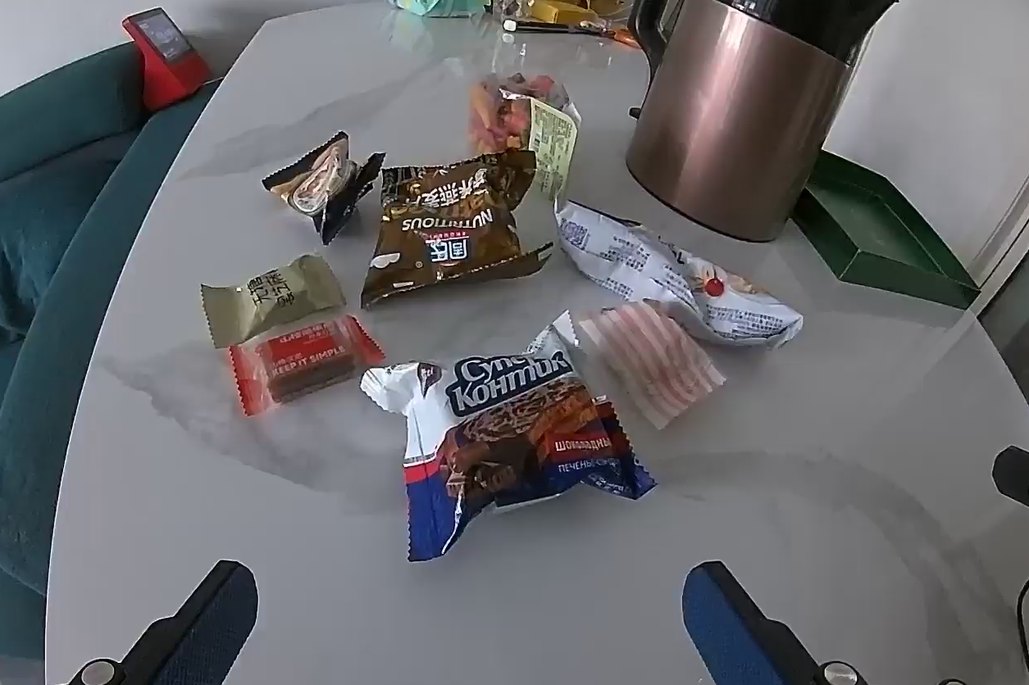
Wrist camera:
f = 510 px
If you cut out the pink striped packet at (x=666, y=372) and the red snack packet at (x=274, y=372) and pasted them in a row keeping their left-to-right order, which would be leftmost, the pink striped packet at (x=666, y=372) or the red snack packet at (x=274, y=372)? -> the red snack packet
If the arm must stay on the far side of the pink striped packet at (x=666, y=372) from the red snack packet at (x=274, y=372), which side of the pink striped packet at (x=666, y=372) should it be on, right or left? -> right
